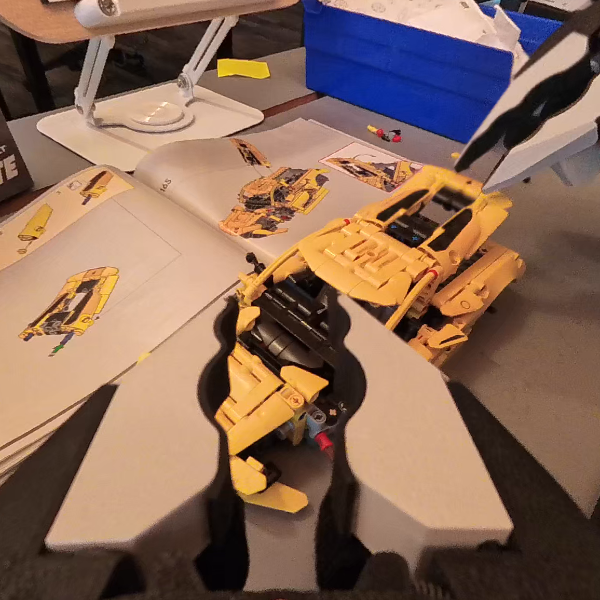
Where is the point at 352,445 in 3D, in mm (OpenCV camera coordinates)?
(10, 28, 76)

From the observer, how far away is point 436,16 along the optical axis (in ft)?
1.814

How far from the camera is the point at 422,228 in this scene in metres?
0.267

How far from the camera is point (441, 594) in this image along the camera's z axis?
0.060m

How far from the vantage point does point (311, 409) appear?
208mm

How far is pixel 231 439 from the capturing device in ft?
0.608

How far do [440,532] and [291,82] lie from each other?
0.693 m

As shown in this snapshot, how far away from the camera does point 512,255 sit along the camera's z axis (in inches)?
11.45

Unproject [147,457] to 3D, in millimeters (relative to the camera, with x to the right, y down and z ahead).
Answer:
(-28, 29, 73)

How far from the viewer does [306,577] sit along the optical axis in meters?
0.177

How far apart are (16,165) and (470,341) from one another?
0.396 m

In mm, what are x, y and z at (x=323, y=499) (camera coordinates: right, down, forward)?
(12, 101, 201)

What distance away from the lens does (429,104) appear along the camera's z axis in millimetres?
540

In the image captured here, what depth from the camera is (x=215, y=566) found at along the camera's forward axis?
175 mm
